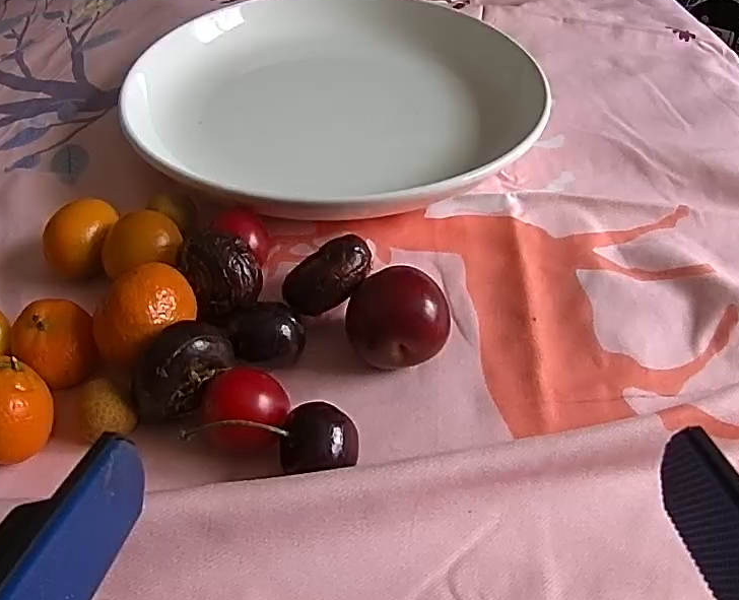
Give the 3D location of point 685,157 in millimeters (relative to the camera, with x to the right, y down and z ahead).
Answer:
(193, -85, 340)

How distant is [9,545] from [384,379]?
0.601 ft

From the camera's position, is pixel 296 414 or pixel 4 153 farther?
pixel 4 153

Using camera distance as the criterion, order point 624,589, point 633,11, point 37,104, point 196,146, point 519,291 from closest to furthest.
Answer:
point 624,589
point 519,291
point 196,146
point 37,104
point 633,11

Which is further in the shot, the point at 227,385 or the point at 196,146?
the point at 196,146

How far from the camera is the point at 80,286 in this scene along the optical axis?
271mm

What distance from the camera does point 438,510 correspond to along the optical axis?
0.650 feet

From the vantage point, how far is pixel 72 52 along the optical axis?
1.437 ft

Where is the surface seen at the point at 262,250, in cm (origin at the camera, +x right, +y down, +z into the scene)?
(-4.8, -2.2, 27.4)

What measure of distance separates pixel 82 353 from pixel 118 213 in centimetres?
8.1

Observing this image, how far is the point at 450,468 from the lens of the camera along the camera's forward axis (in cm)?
19.7

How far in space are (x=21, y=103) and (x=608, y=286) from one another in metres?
0.403

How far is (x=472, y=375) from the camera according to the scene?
0.816 ft

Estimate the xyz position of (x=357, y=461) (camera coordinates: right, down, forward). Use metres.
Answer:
(-0.005, 0.058, 0.221)

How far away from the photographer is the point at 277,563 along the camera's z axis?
0.181 meters

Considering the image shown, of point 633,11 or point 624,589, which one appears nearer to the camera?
point 624,589

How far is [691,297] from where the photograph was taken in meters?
0.271

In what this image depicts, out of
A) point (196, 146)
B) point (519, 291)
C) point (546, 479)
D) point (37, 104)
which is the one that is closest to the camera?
point (546, 479)

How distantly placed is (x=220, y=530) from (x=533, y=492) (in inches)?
4.11

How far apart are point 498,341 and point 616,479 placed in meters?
0.079

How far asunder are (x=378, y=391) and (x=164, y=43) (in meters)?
0.278

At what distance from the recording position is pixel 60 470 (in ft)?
0.681

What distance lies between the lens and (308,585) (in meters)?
0.178
